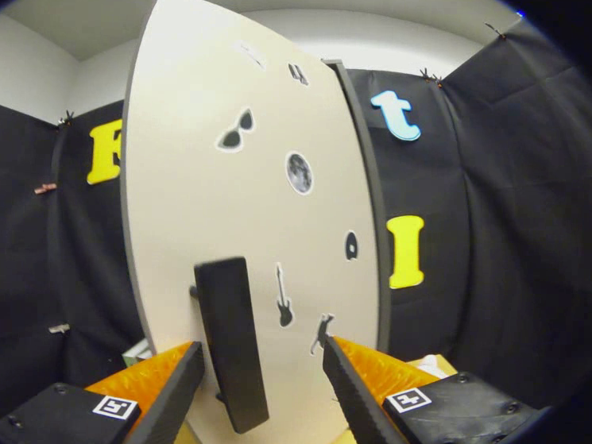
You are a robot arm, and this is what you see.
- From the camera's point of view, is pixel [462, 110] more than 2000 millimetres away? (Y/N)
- N
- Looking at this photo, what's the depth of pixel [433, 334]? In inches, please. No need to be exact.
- 37 inches
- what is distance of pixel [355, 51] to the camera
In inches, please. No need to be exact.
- 40 inches
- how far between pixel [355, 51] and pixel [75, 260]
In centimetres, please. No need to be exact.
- 171 centimetres
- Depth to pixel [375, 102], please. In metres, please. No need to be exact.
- 0.97 metres
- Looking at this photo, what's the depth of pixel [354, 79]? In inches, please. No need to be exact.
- 39 inches
